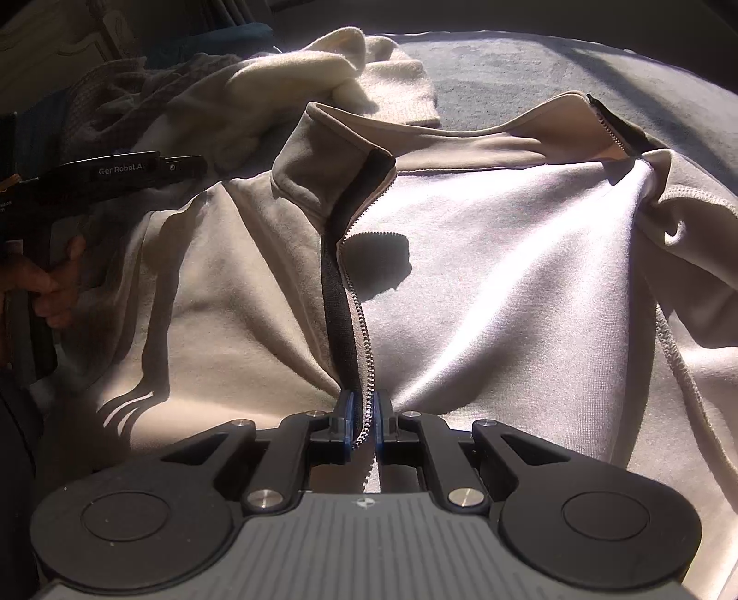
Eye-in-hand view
Prompt: Okay, the spot at pixel (x=208, y=141) versus the spot at pixel (x=509, y=243): which one's closer to the camera?
Response: The spot at pixel (x=509, y=243).

Prompt: Please compare the spot at pixel (x=463, y=446) and the spot at pixel (x=416, y=209) and say which is nearer to the camera.
Response: The spot at pixel (x=463, y=446).

Prompt: Tell me the distance from the viewpoint to the spot at pixel (x=389, y=104). (Unit: millimeters)
Response: 319 mm.

Prompt: Is it the case that the spot at pixel (x=269, y=489) is closer to the camera than the spot at pixel (x=509, y=336)? (Y/N)
Response: Y.

Prompt: I need the actual distance from the spot at pixel (x=269, y=489) to the spot at pixel (x=509, y=243), not the on-screen one. (Unit: millimeters)
Response: 169 mm.

